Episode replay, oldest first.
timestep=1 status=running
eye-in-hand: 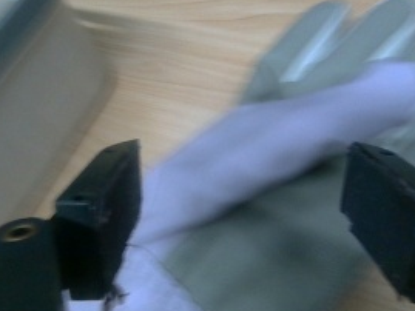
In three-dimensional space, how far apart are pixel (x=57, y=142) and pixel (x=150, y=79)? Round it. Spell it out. Seven centimetres
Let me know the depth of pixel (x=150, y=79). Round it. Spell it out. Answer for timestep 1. Twenty-three centimetres
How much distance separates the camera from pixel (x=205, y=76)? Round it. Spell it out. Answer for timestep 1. Twenty-two centimetres
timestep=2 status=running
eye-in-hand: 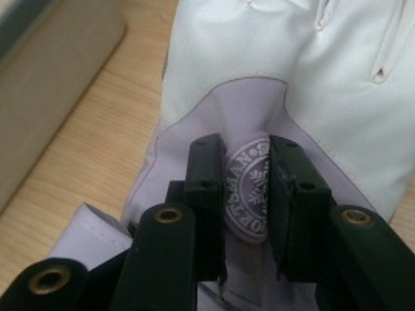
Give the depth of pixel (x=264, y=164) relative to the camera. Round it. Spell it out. Ten centimetres
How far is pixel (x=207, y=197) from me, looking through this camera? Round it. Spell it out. Eight centimetres
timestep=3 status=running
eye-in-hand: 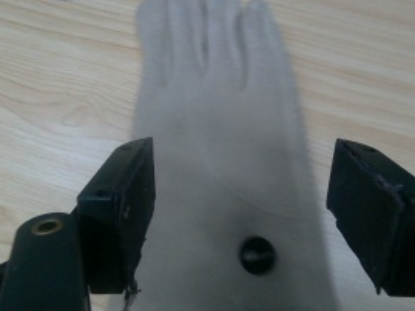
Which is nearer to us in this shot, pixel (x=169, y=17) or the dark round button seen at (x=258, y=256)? The dark round button seen at (x=258, y=256)
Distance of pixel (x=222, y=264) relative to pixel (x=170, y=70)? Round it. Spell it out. Ten centimetres
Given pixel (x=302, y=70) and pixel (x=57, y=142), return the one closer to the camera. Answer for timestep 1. Pixel (x=302, y=70)
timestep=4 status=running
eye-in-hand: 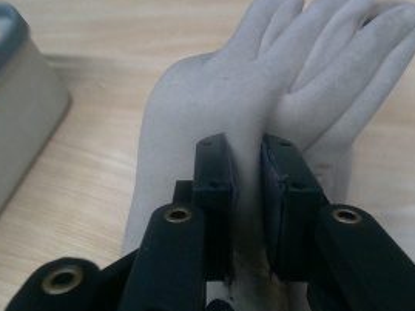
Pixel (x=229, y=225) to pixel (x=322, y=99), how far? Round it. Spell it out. Seven centimetres
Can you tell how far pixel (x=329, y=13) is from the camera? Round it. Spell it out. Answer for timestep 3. Twenty-two centimetres
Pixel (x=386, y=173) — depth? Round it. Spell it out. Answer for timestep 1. Eight centimetres
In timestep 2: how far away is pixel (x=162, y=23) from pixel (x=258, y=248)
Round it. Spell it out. Twenty-three centimetres
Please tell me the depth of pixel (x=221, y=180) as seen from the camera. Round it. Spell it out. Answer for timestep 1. Twelve centimetres
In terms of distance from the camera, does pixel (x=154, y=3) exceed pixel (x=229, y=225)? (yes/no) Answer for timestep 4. Yes
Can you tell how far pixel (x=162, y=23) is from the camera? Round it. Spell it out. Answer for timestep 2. Twenty-eight centimetres
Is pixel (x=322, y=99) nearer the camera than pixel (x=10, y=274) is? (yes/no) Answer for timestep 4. Yes
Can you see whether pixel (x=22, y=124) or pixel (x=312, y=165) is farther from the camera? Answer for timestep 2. Pixel (x=22, y=124)
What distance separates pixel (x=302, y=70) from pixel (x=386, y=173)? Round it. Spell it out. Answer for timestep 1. Eleven centimetres
